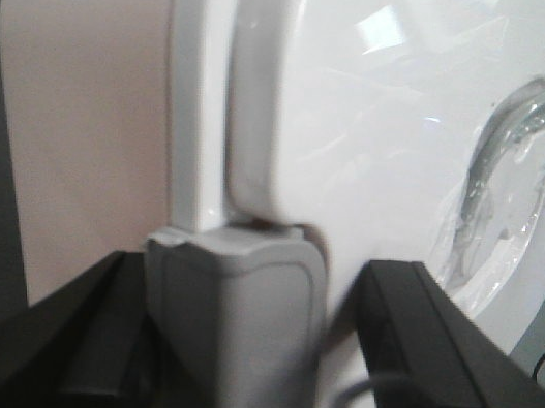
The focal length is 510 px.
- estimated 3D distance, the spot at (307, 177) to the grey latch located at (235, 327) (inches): 1.2
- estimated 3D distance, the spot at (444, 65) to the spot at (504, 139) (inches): 2.3
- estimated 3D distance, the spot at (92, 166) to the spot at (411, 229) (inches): 3.2
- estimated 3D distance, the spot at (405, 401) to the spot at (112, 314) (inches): 1.9
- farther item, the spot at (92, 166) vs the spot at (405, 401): spot at (92, 166)
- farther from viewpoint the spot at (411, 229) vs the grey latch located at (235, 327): spot at (411, 229)
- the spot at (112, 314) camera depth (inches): 3.4
